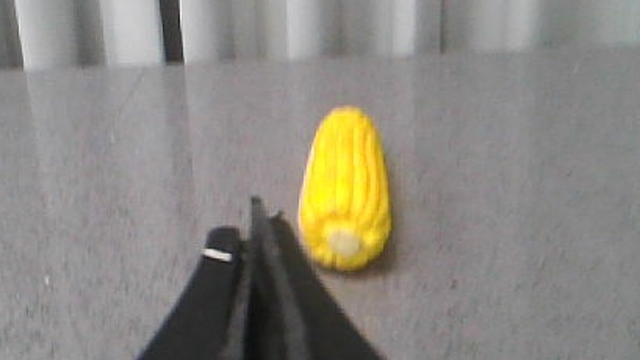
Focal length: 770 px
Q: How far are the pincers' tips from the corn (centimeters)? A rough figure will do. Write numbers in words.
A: thirty-one centimetres
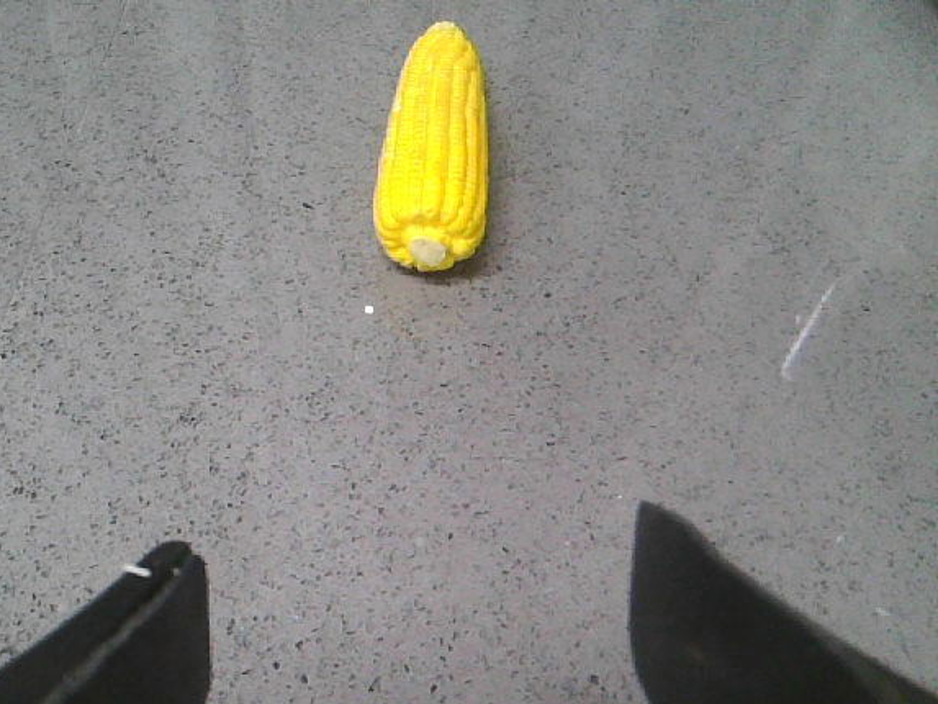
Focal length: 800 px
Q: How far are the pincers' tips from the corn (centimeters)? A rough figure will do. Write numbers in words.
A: twenty-five centimetres
